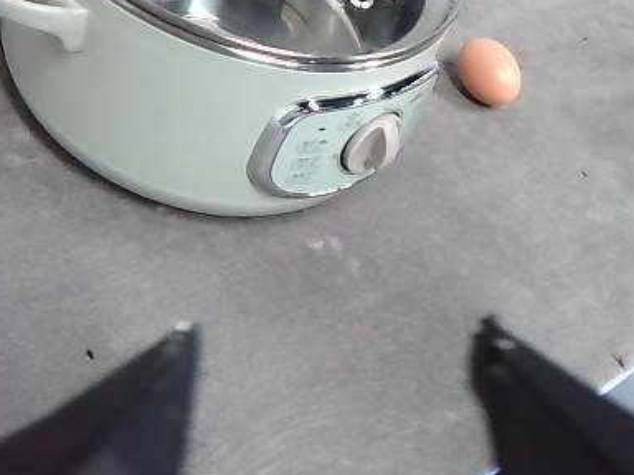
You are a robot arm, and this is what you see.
What distance separates the surface at (289,360) from the camera?
(1) 756 mm
(2) 403 mm
Answer:
2
In three-dimensional space, how far apart are the surface at (40,132) and the surface at (362,195)?
(1) 130 mm
(2) 306 mm
(3) 84 mm
(4) 199 mm
Answer:
4
How far from the surface at (15,119) is the surface at (85,155)?
(1) 68 mm
(2) 36 mm
Answer:
1
Find out if the surface at (491,68) is farther than 1000 mm from the camera
(1) No
(2) Yes
Answer:
1
I want to know how far the surface at (15,119) is from the camera.
(1) 436 mm
(2) 857 mm
Answer:
1
Tell which is farther away: the surface at (42,18) or the surface at (85,155).
(1) the surface at (85,155)
(2) the surface at (42,18)
Answer:
1
Give the depth of the surface at (40,132) relative to the camera.
(1) 436 mm
(2) 158 mm
(3) 263 mm
(4) 724 mm
Answer:
1
